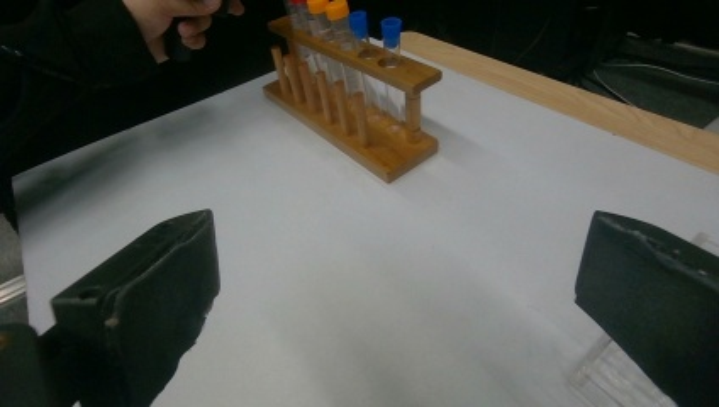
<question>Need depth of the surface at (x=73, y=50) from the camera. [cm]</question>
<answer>32.5 cm</answer>
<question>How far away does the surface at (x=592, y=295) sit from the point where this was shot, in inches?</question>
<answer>3.2 in</answer>
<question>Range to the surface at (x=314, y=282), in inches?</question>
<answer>10.8 in</answer>
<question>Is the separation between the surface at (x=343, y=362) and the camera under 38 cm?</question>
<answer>yes</answer>
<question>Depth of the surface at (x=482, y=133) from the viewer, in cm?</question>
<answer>38.3 cm</answer>
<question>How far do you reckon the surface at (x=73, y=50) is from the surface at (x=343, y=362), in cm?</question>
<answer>35.2 cm</answer>
